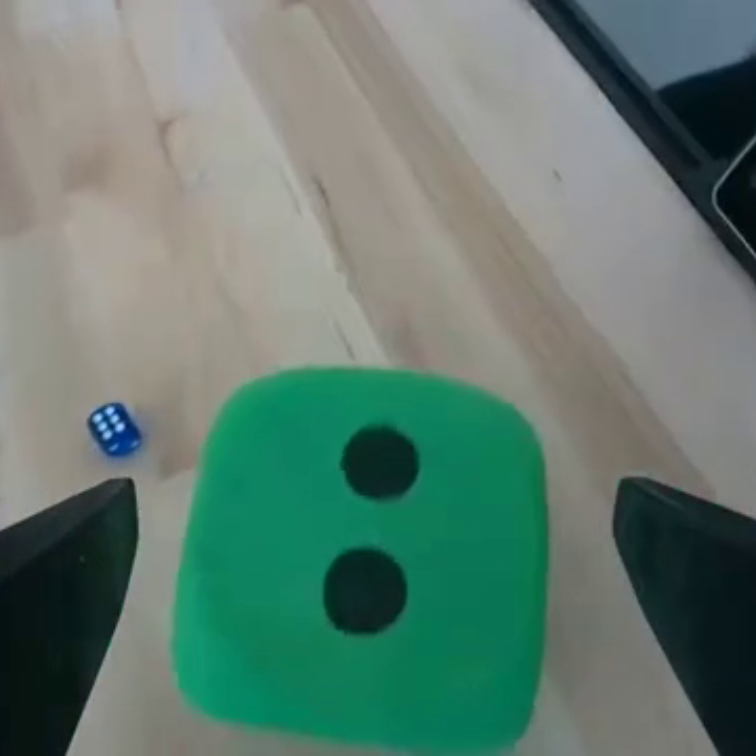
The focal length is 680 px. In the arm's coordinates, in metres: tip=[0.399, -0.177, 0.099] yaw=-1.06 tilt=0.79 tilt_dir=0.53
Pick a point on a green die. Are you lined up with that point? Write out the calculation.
Green die: at (362, 607)
Where the gripper would land if it went straight down: (372, 547)
Offset right in the picture ≈ -0.003 m
Offset up in the picture ≈ -0.012 m
Picture right, in the arm's axes = (cos(yaw), sin(yaw)) = (cos(-1.06), sin(-1.06)) = (0.489, -0.872)
Picture up, in the arm's axes = (-sin(yaw), cos(yaw)) = (0.872, 0.489)
Move = offset right × picture right + offset up × picture up = -0.003 × (0.489, -0.872) + (-0.012) × (0.872, 0.489) = (-0.012, -0.003) m
New position = tip + move = (0.399, -0.177) + (-0.012, -0.003) = (0.387, -0.180) m
Length of the move = √((-0.012)² + (-0.003)²) = 0.012 m
Lined up (within 0.02 m)? 0.012 < 0.02, so yes
